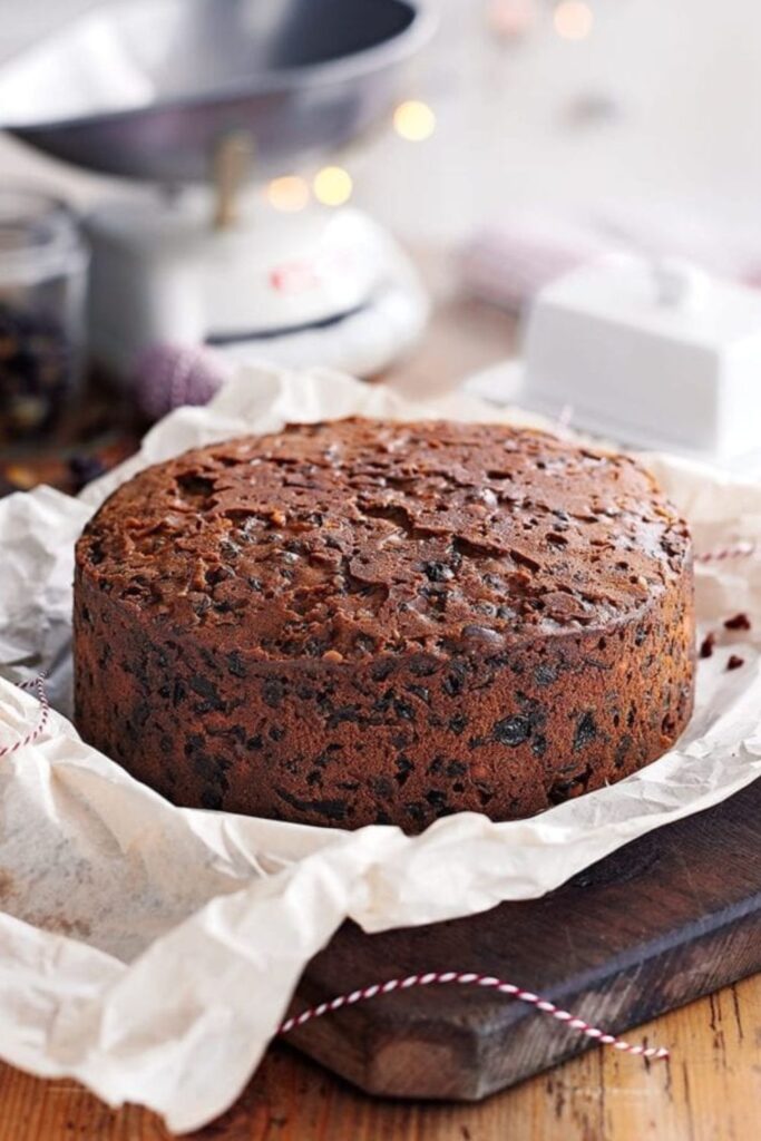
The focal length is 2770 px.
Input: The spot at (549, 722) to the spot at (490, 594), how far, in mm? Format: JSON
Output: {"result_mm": 46}
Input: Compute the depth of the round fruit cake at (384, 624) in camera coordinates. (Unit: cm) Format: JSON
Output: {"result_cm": 89.0}
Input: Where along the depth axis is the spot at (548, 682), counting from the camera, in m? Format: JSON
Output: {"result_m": 0.896}
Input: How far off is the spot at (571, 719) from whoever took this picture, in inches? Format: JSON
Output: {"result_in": 35.7}
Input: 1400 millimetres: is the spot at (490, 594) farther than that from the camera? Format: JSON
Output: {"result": false}
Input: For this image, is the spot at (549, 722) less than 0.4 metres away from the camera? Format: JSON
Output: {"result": false}
